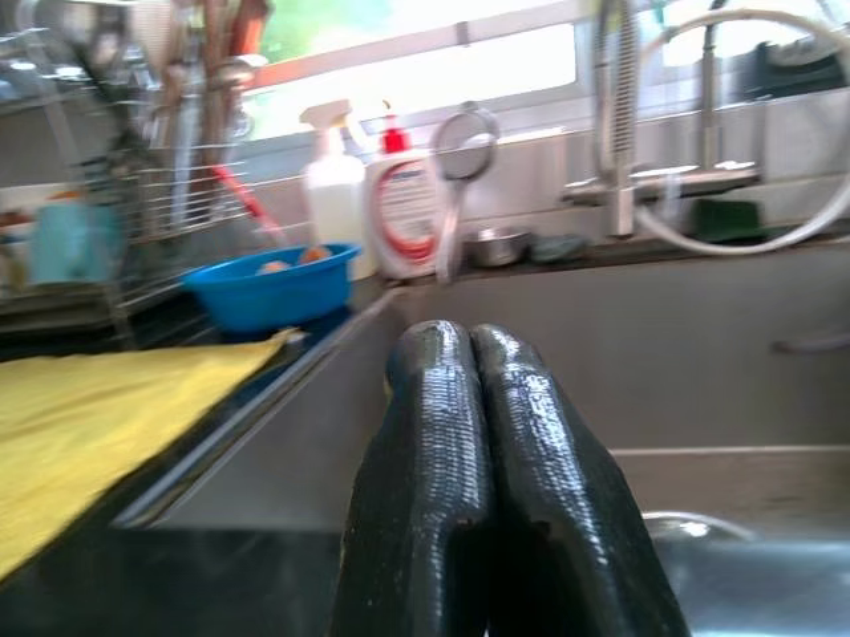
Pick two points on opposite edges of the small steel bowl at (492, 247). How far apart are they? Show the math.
Physical size: about 6.8 cm
Endpoints: (466, 250), (529, 244)
Apparent size = sqrt((529 - 466)^2 + (250 - 244)^2) = 63 px
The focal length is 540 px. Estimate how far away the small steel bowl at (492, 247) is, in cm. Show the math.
Distance = focal length * physical size / apparent size = 540 * 6.8 / 63 = 58.3 cm
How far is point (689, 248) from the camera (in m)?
0.511
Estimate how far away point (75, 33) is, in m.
0.468
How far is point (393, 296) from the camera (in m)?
0.570
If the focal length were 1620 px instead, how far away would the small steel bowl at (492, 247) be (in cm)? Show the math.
Distance = focal length * physical size / apparent size = 1620 * 6.8 / 63 = 174.9 cm
